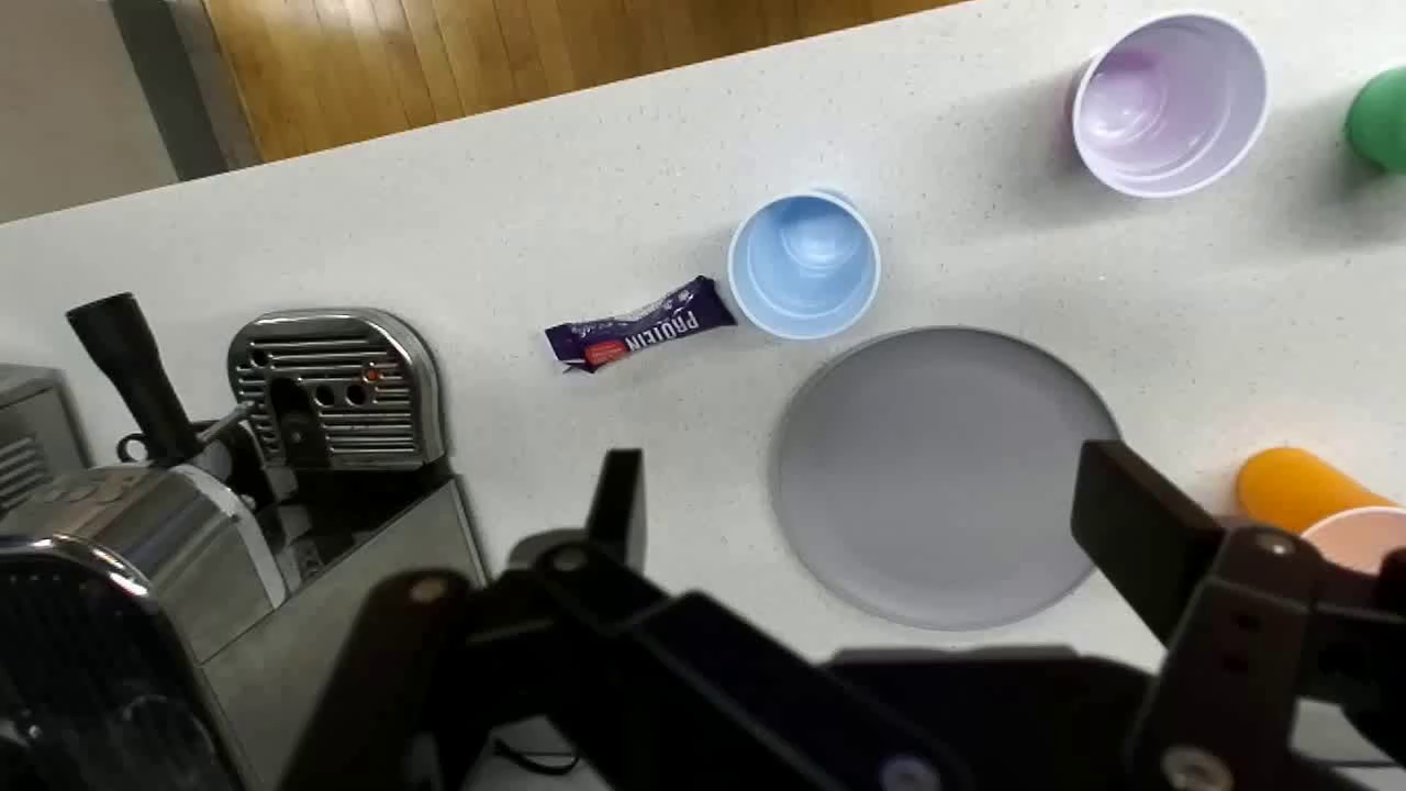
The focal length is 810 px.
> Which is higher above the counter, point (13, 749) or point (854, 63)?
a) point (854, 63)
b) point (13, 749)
b)
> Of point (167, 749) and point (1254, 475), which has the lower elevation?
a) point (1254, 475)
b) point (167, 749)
a)
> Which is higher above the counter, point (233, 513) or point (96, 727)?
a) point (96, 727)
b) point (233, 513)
a)
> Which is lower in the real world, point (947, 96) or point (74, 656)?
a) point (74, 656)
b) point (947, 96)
b)
